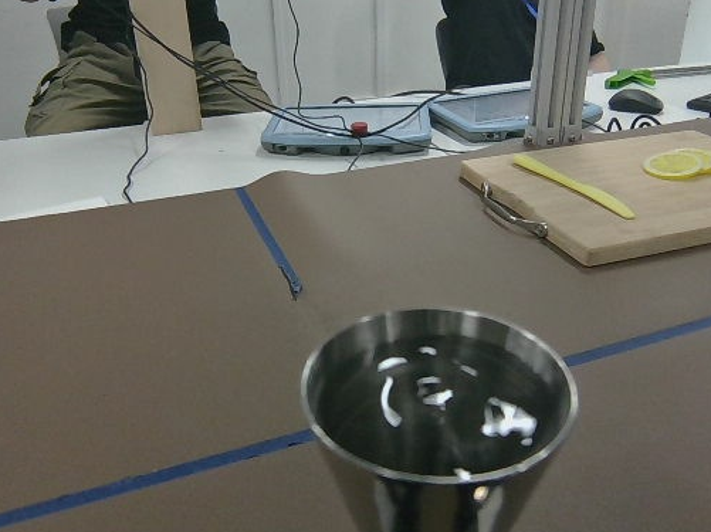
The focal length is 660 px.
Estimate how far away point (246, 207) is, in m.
0.671
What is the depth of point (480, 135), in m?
1.173
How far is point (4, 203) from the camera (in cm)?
95.5
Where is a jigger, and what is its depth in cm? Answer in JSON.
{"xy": [439, 409], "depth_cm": 20.5}
